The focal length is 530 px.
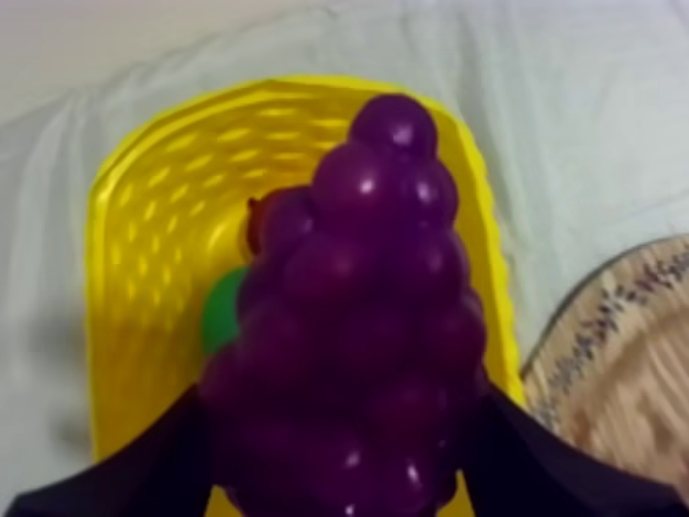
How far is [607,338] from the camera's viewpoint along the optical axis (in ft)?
1.043

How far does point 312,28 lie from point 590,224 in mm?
262

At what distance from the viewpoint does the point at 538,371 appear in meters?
0.317

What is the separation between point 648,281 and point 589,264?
0.045 meters

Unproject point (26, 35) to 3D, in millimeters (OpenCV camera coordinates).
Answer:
(-240, -172, 326)

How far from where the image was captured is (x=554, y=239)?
13.59 inches

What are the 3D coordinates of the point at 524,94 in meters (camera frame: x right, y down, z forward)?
(0.137, -0.124, 0.374)

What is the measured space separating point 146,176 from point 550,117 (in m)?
0.285

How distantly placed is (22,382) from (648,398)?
0.460 m

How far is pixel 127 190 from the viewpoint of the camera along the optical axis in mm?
269

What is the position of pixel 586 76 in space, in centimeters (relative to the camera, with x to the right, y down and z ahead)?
(19.3, -14.5, 37.4)

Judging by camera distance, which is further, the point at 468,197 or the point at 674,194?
the point at 674,194

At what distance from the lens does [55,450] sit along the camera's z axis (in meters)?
0.340

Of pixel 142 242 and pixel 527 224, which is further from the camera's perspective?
pixel 527 224

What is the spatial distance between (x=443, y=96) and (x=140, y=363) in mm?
277

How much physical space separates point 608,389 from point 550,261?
9.5 centimetres

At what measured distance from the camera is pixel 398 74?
0.386 meters

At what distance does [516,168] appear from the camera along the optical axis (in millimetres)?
360

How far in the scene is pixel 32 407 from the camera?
13.77 inches

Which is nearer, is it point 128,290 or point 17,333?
point 128,290

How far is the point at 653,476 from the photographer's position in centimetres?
29.3
